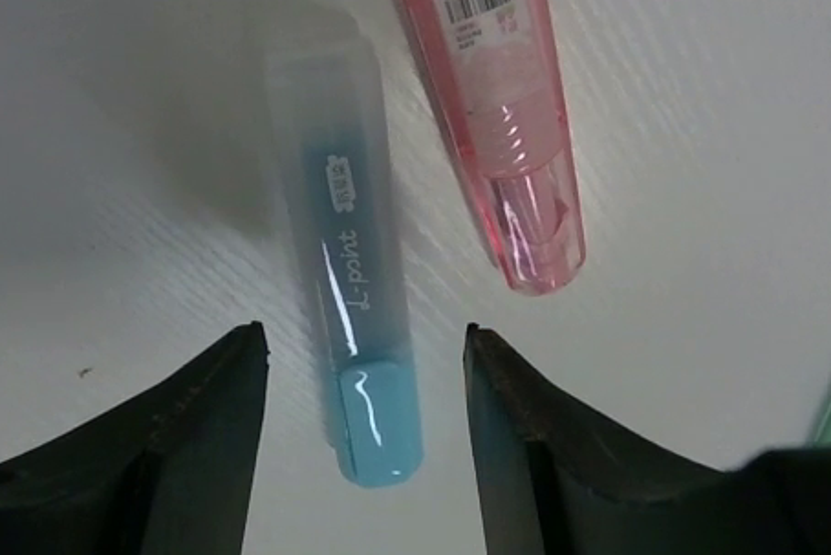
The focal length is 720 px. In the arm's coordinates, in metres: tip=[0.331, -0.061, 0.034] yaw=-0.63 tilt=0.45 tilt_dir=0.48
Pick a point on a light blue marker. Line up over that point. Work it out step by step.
Light blue marker: pixel (348, 270)
Where the gripper would land: (348, 298)
Gap right in the picture ≈ 0.000 m
Gap up in the picture ≈ 0.007 m
Picture right, in the arm's axes = (cos(yaw), sin(yaw)) = (cos(-0.63), sin(-0.63)) = (0.808, -0.589)
Picture up, in the arm's axes = (-sin(yaw), cos(yaw)) = (0.589, 0.808)
Move = gap right * picture right + gap up * picture up = 0.000 * (0.808, -0.589) + 0.007 * (0.589, 0.808) = (0.004, 0.006) m
Target = tip + move = (0.331, -0.061) + (0.004, 0.006) = (0.335, -0.055) m
Length of the move = sqrt(0.004^2 + 0.006^2) = 0.007 m
Lined up before the move (within 0.02 m)? 0.007 < 0.02, so yes
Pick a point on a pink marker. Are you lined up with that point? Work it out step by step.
Pink marker: pixel (495, 105)
Where the gripper would land: (348, 298)
Gap right in the picture ≈ 0.031 m
Gap up in the picture ≈ 0.045 m
Picture right, in the arm's axes = (cos(yaw), sin(yaw)) = (cos(-0.63), sin(-0.63)) = (0.808, -0.589)
Picture up, in the arm's axes = (-sin(yaw), cos(yaw)) = (0.589, 0.808)
Move = gap right * picture right + gap up * picture up = 0.031 * (0.808, -0.589) + 0.045 * (0.589, 0.808) = (0.052, 0.018) m
Target = tip + move = (0.331, -0.061) + (0.052, 0.018) = (0.383, -0.043) m
Length of the move = sqrt(0.052^2 + 0.018^2) = 0.055 m
Lined up (within 0.02 m)? 0.055 >= 0.02, so no
